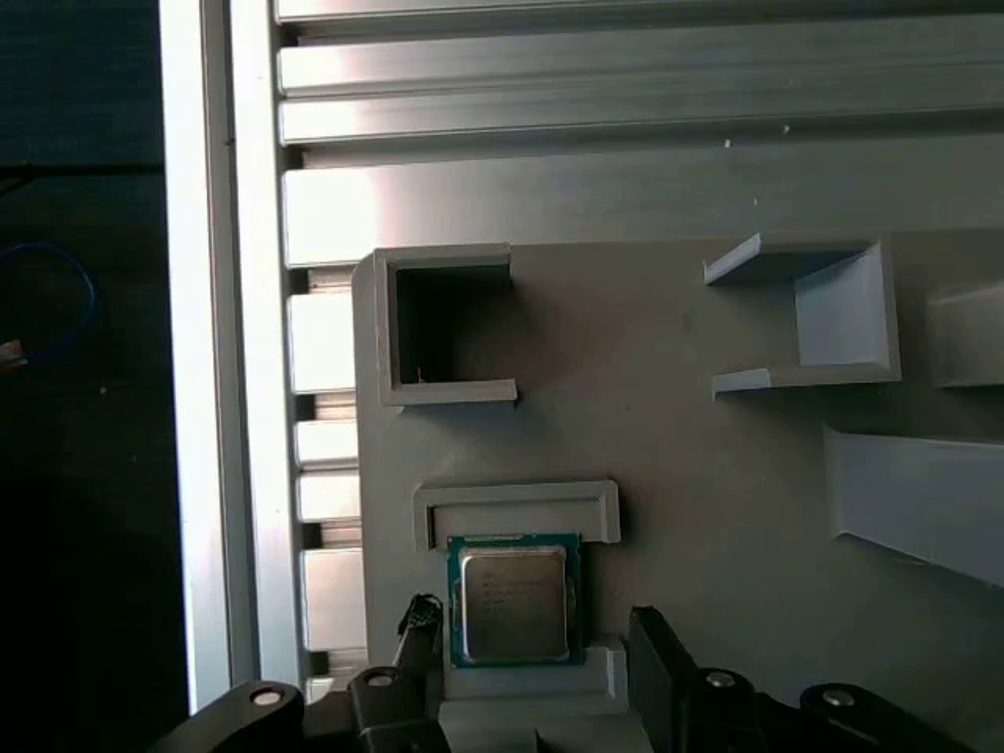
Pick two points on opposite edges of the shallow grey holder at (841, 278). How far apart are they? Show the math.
Actual size ≈ 3.6 cm
Opposite edges: (795, 239), (807, 384)
Size in pixels = √((807 − 795)² + (384 − 239)²) = 145 px
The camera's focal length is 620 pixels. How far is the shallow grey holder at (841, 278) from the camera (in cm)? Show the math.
Depth = focal length × actual size / size in pixels = 620 × 3.6 / 145 = 15.4 cm
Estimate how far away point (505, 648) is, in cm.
17.2
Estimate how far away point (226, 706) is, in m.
0.099
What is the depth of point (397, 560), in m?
0.186
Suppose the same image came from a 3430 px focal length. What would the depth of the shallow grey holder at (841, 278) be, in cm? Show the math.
Depth = focal length × actual size / size in pixels = 3430 × 3.6 / 145 = 85.2 cm
